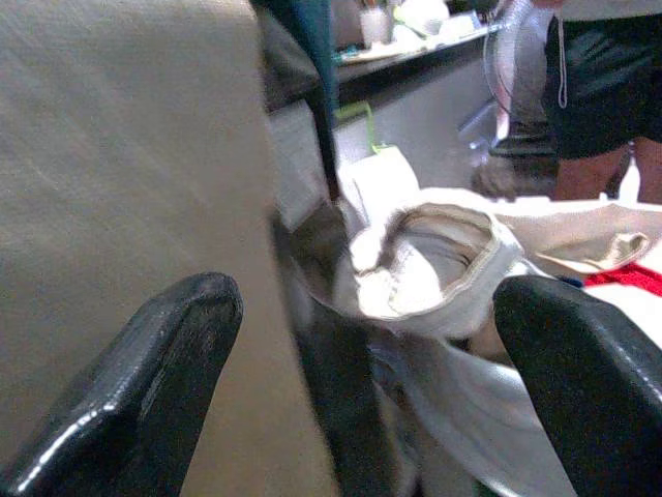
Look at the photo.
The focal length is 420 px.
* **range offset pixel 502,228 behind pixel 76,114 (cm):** 20.4
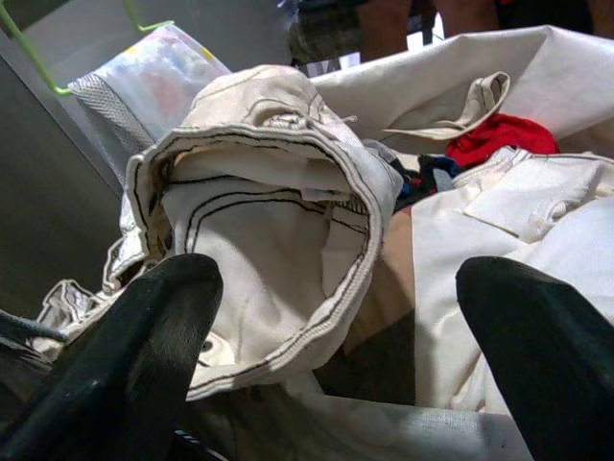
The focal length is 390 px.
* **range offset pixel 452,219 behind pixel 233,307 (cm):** 7.7
